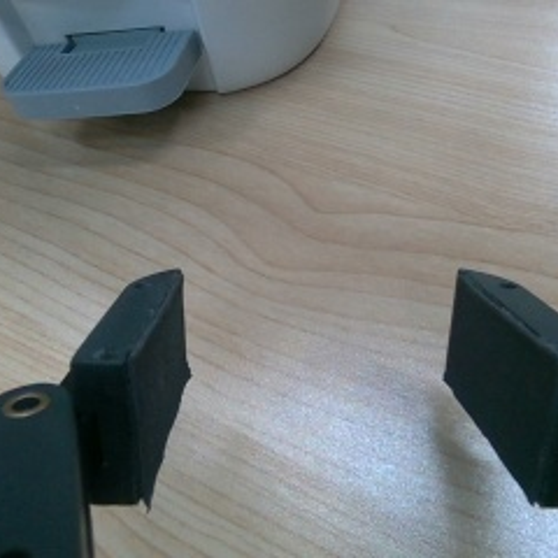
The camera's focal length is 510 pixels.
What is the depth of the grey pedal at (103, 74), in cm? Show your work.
Real size ≈ 6.8 cm
Opposite edges: (5, 82), (195, 67)
Size in the image = √((195 - 5)² + (82 - 67)²) = 191 px
Distance from the camera = focal length · real size / size in the image = 510 · 6.8 / 191 = 18.2 cm
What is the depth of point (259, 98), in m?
0.20
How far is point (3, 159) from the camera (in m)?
0.20
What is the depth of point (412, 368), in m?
0.13
